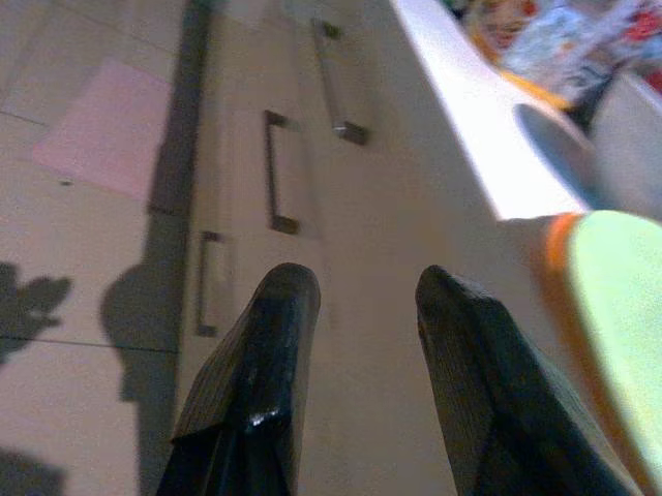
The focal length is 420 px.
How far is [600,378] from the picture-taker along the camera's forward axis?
13.9cm

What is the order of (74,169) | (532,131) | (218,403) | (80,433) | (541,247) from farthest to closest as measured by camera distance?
(74,169) → (80,433) → (532,131) → (541,247) → (218,403)

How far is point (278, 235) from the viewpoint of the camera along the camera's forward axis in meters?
0.45

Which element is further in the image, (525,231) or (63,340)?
(63,340)

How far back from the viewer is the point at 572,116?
433mm

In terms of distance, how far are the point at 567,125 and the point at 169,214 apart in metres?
0.84

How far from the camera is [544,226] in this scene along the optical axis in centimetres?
18.7

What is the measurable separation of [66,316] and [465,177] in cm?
79.3

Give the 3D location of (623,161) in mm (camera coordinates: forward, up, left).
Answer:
(262, 58, -186)

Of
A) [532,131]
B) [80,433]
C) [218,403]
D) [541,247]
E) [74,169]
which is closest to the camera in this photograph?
[218,403]

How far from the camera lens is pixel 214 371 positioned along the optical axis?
0.07m

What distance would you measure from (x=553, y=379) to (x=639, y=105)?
26.5 cm

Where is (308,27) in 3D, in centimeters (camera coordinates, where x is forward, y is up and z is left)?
(49.9, 27.5, 3.0)

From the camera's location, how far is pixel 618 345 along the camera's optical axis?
0.15 meters

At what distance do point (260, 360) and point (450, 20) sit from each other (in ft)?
1.40

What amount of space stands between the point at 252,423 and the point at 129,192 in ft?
3.30

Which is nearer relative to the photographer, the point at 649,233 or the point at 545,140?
the point at 649,233

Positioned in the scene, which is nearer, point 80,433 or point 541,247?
point 541,247

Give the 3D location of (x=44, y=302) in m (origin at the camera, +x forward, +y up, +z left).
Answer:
(0.745, -0.091, 0.526)

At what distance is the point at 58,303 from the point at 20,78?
591mm

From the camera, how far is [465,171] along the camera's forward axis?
21.9 centimetres

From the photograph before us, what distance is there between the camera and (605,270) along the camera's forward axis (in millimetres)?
174

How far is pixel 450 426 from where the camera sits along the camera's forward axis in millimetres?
80
